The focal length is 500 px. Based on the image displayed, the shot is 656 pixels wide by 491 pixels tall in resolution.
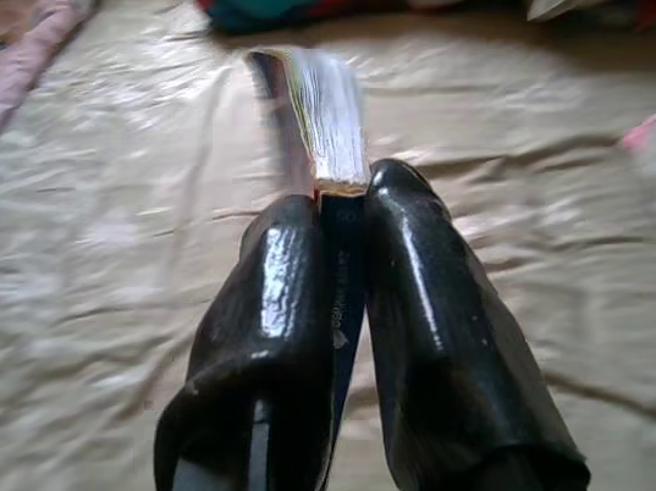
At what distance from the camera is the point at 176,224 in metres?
0.61

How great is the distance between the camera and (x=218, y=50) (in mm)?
930

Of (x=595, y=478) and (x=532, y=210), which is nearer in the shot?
(x=595, y=478)

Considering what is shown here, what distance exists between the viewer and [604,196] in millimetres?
593

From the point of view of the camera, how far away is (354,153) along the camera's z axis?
0.10 m

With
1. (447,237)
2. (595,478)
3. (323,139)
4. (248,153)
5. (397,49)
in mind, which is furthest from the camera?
(397,49)

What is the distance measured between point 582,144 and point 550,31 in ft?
1.09

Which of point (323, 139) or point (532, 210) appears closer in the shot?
point (323, 139)

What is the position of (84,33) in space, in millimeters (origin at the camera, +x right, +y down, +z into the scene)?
(-511, -444, 1020)

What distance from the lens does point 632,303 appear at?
48.6cm

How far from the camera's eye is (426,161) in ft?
2.17

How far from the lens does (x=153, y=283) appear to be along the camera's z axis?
54.6 cm

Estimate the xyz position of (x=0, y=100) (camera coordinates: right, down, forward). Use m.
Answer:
(-0.546, -0.241, 0.806)

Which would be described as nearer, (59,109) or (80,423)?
(80,423)

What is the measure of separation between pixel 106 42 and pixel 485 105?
2.496 feet

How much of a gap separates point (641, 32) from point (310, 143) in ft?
3.30

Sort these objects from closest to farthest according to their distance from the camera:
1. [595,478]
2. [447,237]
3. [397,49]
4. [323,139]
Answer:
[447,237] → [323,139] → [595,478] → [397,49]

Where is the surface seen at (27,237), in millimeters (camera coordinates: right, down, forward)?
(-384, -10, 613)

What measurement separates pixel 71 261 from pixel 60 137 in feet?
0.98

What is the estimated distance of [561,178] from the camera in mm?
622

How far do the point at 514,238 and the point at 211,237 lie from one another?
1.179 ft

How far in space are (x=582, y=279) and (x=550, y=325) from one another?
0.08 m

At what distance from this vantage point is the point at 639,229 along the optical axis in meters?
0.55
